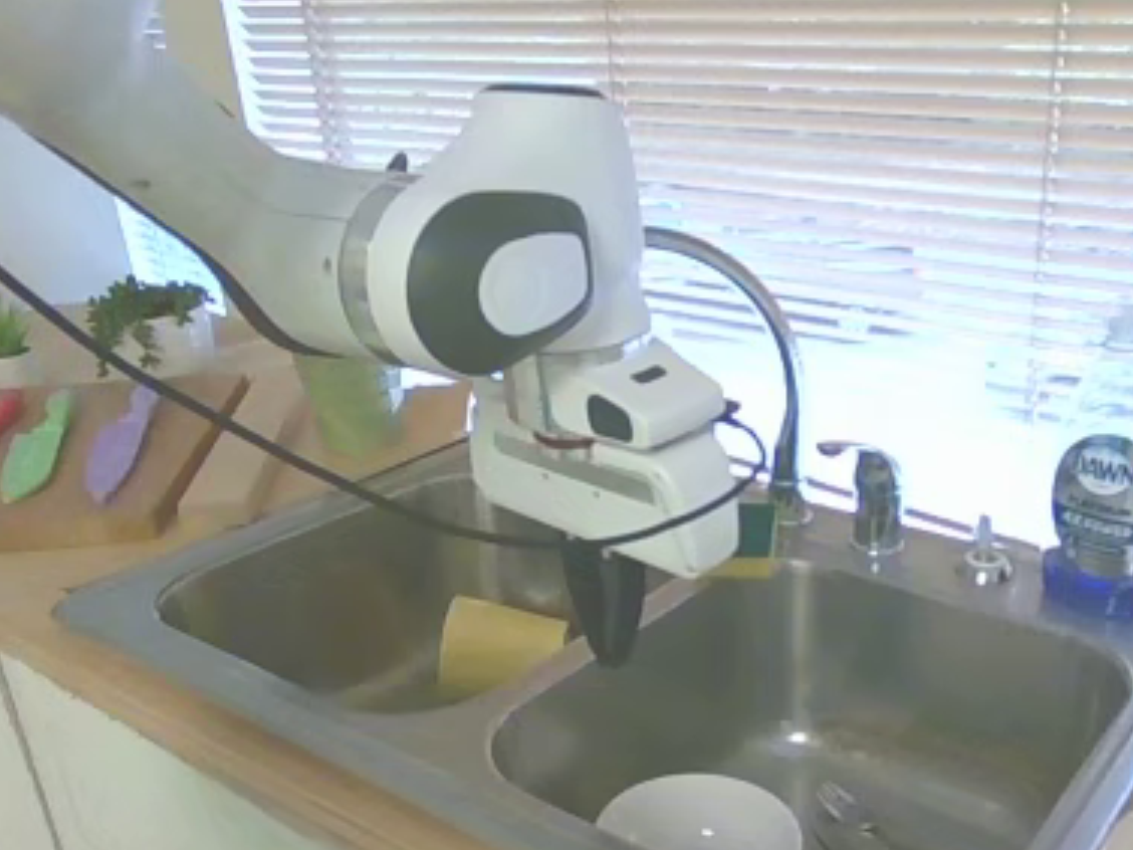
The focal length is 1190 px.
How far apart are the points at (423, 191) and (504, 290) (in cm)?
5.7
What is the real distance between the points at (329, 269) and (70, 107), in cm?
14.4
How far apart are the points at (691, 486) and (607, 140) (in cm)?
18.1
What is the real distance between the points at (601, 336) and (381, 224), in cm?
13.2
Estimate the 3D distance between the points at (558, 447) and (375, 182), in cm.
17.3
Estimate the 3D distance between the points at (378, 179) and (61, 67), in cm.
18.5
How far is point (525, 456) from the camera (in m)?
0.719
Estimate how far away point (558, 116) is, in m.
0.578
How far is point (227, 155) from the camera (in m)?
0.551
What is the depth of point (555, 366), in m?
0.631
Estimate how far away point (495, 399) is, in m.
0.717
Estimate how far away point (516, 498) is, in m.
0.740
